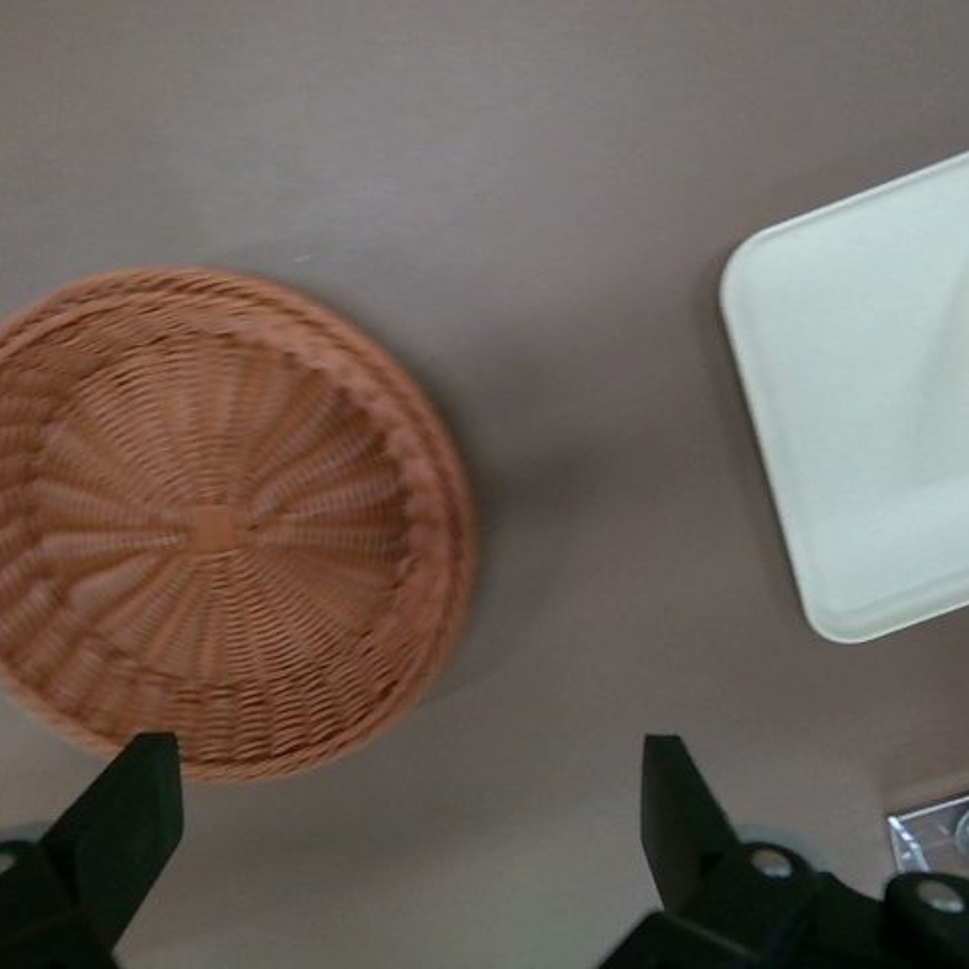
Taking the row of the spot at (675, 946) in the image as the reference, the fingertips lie above it.
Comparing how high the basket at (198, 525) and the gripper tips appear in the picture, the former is higher.
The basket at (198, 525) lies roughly 33.0cm from the fingertips.
